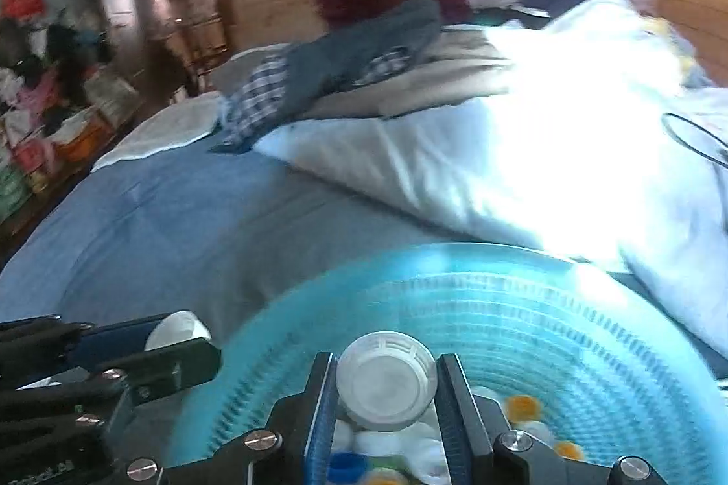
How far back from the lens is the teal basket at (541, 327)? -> It's about 31.3 cm away.
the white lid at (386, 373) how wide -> About 2.9 cm.
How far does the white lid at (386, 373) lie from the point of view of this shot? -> It's roughly 11.0 cm from the lens.
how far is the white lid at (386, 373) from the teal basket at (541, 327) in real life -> About 24.4 cm.
